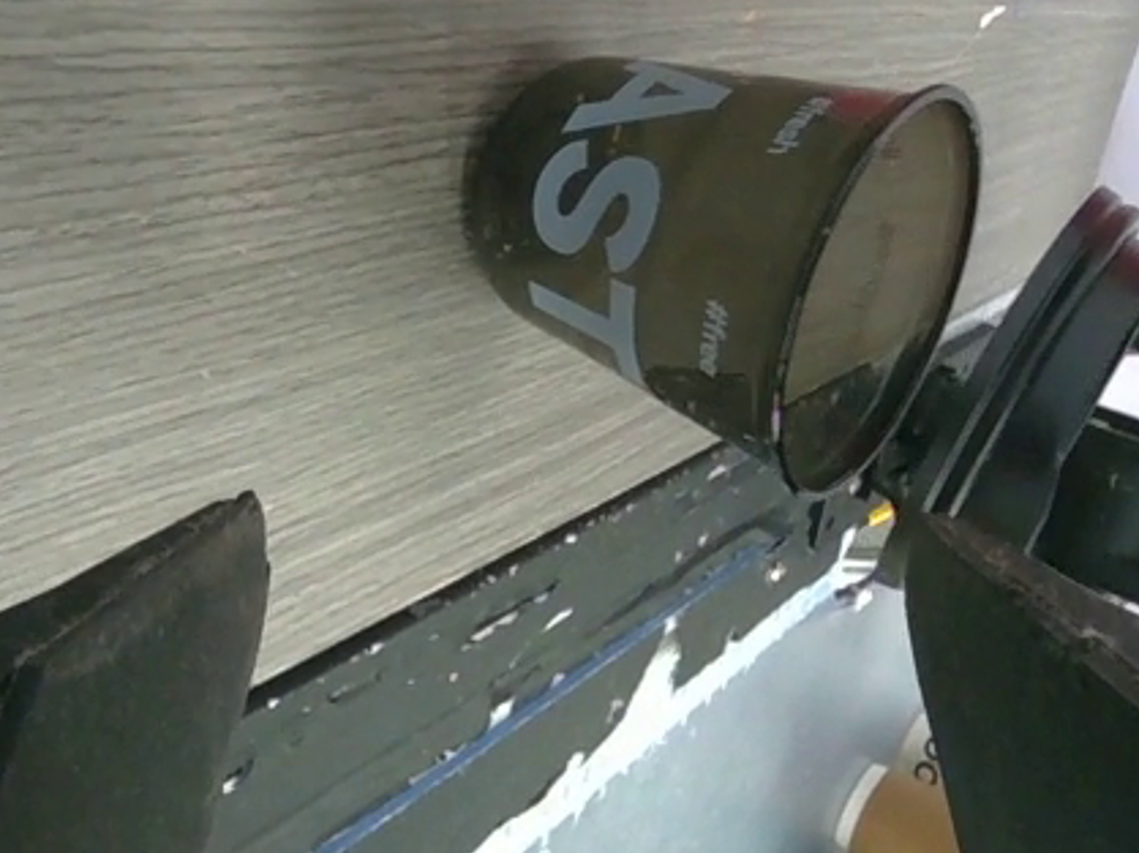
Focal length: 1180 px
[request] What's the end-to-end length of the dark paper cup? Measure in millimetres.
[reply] 109
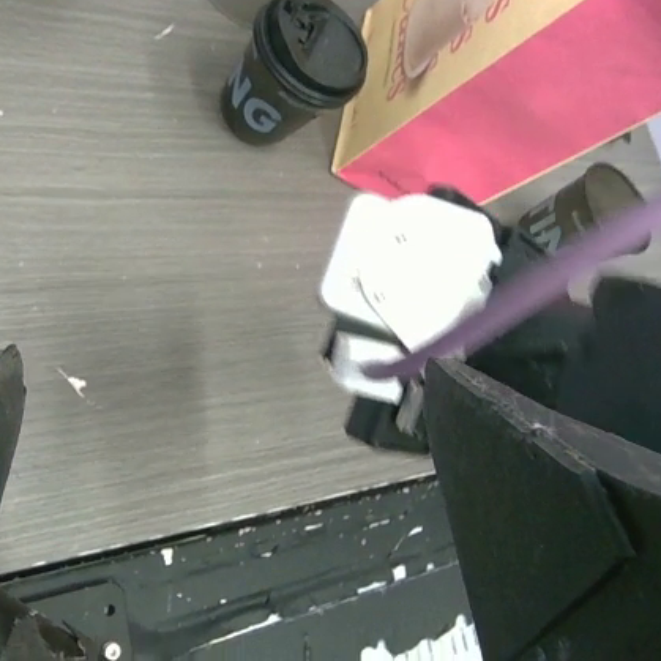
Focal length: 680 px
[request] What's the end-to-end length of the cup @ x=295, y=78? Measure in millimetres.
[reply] 111
